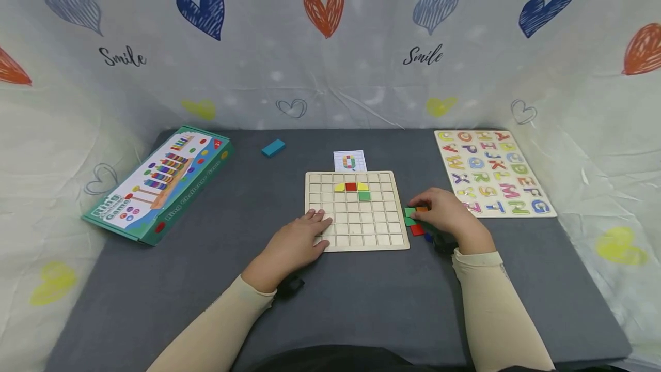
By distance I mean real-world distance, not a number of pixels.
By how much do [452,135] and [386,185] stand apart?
0.267 metres

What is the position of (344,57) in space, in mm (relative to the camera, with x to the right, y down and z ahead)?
(23, -299, 515)

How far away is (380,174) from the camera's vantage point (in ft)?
2.036

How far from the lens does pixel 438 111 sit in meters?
0.658

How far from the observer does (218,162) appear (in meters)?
0.606

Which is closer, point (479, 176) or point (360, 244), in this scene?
point (360, 244)

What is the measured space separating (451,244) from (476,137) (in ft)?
1.257

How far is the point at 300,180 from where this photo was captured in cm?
60.0

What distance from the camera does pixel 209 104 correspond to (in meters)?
0.611

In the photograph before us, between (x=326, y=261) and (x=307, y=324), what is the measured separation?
4.97 inches

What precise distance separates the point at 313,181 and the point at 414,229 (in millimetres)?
266

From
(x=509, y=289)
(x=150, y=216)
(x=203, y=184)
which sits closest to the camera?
(x=509, y=289)

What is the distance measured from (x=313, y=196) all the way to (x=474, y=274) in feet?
1.179

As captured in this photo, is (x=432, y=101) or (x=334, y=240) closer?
(x=334, y=240)

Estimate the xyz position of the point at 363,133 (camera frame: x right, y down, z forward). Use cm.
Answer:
(8.6, -16.9, 71.4)

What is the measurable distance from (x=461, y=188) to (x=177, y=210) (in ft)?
2.166

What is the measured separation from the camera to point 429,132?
0.721 metres

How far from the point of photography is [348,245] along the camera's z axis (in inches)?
20.51

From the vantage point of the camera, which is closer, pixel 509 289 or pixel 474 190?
pixel 509 289

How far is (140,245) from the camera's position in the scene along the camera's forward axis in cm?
50.8

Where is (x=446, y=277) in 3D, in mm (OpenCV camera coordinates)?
(225, 203, 488)

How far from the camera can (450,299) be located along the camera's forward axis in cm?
46.8

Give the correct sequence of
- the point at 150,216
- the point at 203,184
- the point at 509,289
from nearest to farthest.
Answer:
1. the point at 509,289
2. the point at 150,216
3. the point at 203,184
